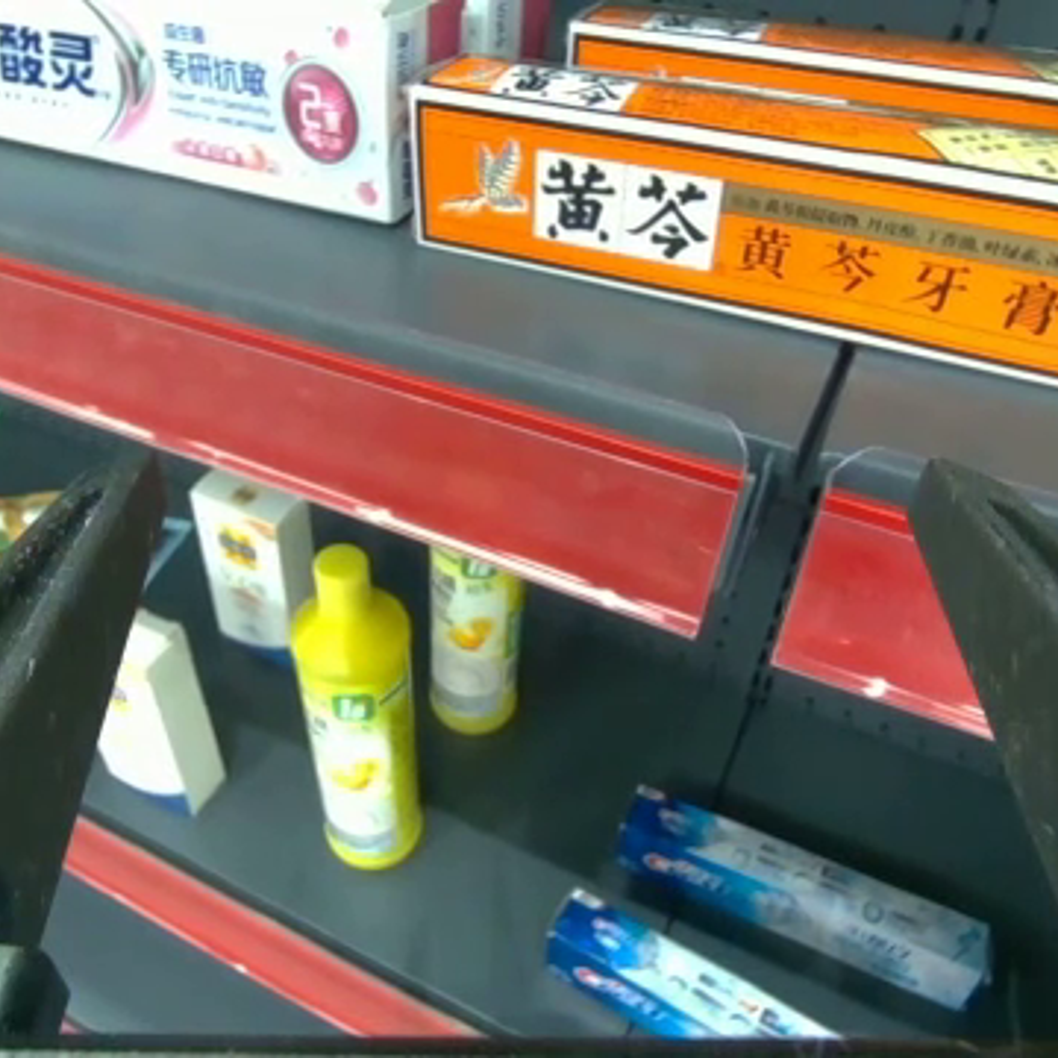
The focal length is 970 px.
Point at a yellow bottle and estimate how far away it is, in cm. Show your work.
Pixel: (354, 621)
Endpoints: (308, 710), (413, 703)
Span in the image = sqrt((413 - 308)^2 + (710 - 703)^2) = 105 px
Physical span ≈ 5.3 cm
Distance from the camera = focal length * physical span / span in the image = 970 * 5.3 / 105 = 49.0 cm
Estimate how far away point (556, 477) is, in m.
0.23
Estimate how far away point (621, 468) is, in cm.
22.6
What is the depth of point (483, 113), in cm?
25.8
